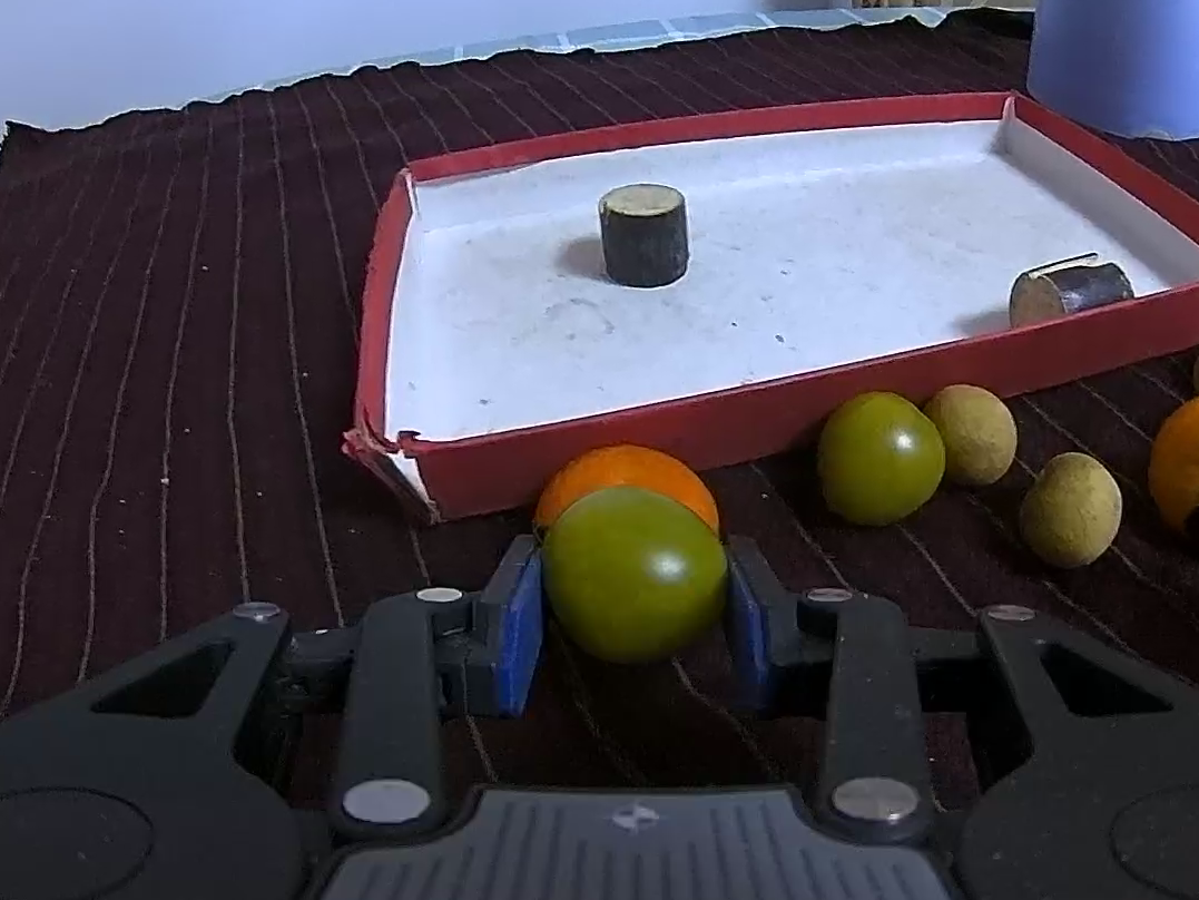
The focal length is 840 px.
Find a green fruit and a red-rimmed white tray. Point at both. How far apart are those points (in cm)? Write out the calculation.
Green fruit: pixel (631, 567), depth ≈ 12.8 cm
Red-rimmed white tray: pixel (861, 240), depth ≈ 33.3 cm
Offset across the image ≈ 12.4 cm
Depth offset = 33.3 − 12.8 = 20.5 cm
Straight-line distance = √(offset across the image² + depth offset²) = √(12.4² + 20.5²) = 24.0 cm
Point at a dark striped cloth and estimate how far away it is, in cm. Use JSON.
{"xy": [81, 447], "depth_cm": 25.3}
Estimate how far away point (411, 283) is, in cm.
31.0
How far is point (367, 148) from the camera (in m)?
0.468
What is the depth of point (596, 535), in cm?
13.2
